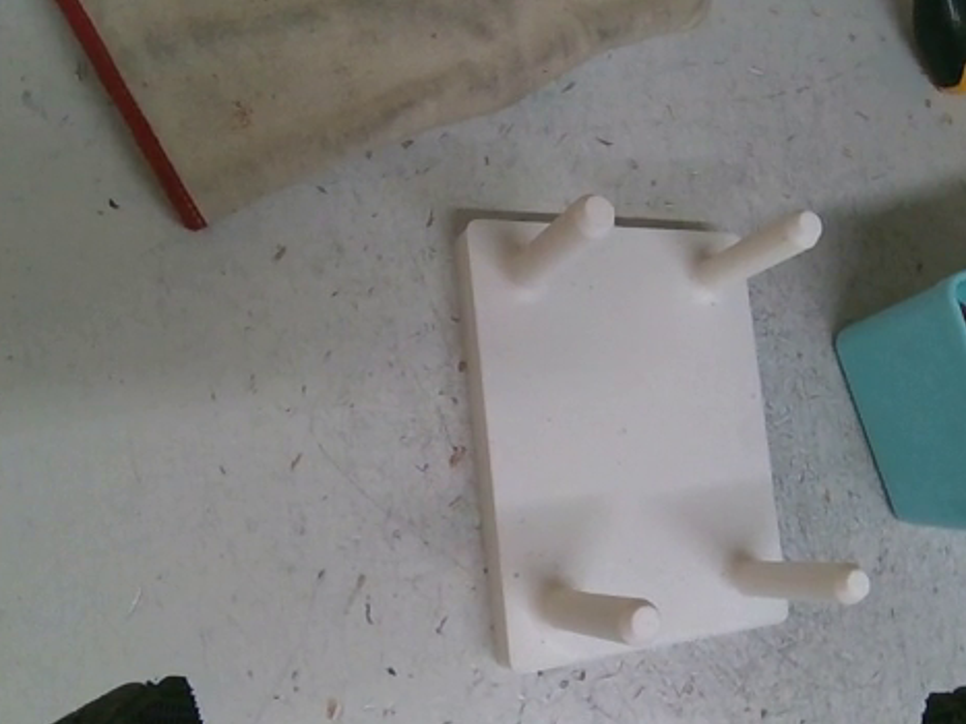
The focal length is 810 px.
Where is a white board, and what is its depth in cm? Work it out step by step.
Pixel: (619, 439)
Edge pixels: (628, 220), (686, 642)
Size in pixels = sqrt((686 - 628)^2 + (642 - 220)^2) = 426 px
Real size: about 16.2 cm
Depth = focal length * real size / size in pixels = 810 * 16.2 / 426 = 30.8 cm
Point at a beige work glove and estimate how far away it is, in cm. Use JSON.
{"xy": [365, 25], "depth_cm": 27.1}
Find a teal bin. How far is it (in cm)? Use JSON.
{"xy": [923, 431], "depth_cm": 33.0}
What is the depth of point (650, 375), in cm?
30.7
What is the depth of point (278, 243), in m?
0.270
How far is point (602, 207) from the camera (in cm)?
23.7
